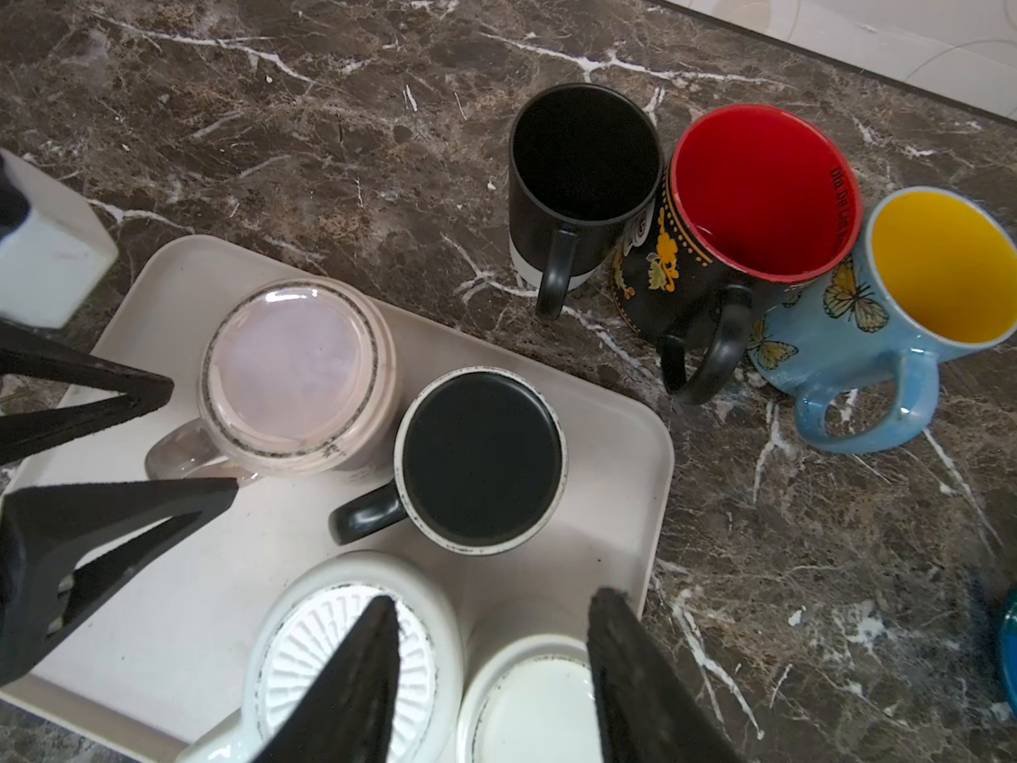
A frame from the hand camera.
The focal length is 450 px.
> True or false: from the camera, it is false that the red-lined mug at (749,223) is right of the black mug at (480,444)?
false
> In image terms, which way, right or left, should the gripper shift to go from the black mug at (480,444) over to the blue butterfly mug at (921,301)?
right
> If y increases upward from the bottom of the image, is the y of the black mug at (480,444) minus the y of the blue butterfly mug at (921,301) positive or negative?
negative
> Does the red-lined mug at (749,223) fail to be nearer the lens than the black mug at (480,444)?
yes
> If the wrist rolled 180 degrees so the camera is upside down, would the red-lined mug at (749,223) show up to the left or right of the blue butterfly mug at (921,301)?
right
